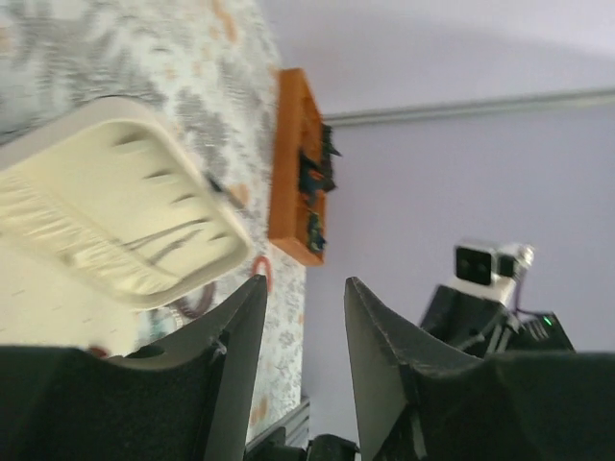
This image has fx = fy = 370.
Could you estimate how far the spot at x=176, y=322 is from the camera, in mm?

Around 392 mm

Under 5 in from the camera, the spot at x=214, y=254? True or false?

False

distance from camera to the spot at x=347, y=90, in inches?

Around 36.2 in

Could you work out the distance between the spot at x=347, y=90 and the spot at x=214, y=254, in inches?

Around 29.5 in

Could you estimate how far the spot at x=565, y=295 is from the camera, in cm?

Around 81.5 cm

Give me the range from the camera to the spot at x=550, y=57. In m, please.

Around 0.774 m

